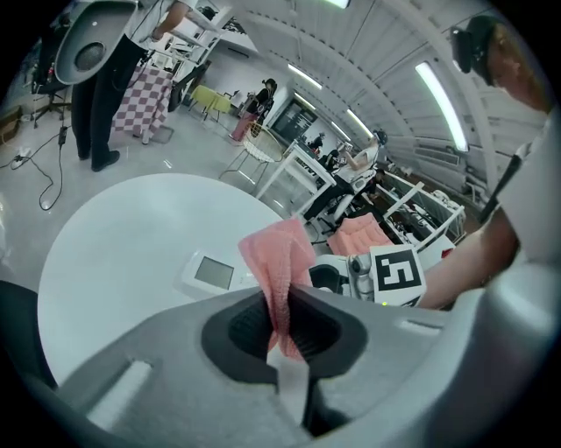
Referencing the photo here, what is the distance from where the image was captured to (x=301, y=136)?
13.853ft

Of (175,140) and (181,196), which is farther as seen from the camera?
(175,140)

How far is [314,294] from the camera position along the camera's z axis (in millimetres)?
75

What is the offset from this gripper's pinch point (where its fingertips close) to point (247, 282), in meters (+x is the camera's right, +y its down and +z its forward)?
(-0.062, 0.046, 0.091)

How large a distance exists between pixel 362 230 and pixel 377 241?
262mm

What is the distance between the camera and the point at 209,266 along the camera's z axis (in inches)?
6.96

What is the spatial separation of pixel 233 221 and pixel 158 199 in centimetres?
14.7

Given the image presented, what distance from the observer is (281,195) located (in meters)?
2.249

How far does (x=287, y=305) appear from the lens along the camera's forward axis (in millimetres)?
87

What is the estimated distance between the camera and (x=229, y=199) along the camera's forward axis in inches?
11.84

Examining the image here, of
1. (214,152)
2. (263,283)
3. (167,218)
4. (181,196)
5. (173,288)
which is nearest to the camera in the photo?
(263,283)

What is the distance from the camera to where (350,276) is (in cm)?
17.7

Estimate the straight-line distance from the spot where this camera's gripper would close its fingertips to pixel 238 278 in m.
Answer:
0.118

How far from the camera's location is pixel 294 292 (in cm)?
8.3

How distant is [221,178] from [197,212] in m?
1.493

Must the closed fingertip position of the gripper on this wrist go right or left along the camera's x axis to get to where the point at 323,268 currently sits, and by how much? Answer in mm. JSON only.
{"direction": "right", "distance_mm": 61}

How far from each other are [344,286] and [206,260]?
0.208m

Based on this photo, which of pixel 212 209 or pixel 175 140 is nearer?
pixel 212 209

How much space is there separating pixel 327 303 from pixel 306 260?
0.133 ft

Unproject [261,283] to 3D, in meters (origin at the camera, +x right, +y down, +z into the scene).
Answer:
(-0.013, 0.045, 0.088)

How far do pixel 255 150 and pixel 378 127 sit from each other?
423.9 cm

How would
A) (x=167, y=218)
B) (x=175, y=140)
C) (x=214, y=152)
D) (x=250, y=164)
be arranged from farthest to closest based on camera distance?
1. (x=250, y=164)
2. (x=214, y=152)
3. (x=175, y=140)
4. (x=167, y=218)

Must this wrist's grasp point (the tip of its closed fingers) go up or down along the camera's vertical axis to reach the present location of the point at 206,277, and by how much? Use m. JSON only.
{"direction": "down", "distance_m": 0.026}

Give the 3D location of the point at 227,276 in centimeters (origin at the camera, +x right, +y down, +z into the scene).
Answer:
(-8.1, 8.4, 18.5)

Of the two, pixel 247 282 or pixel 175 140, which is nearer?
pixel 247 282

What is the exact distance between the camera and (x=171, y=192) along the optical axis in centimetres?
20.0

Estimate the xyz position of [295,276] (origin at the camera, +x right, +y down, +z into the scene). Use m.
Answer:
(0.012, 0.045, 0.102)
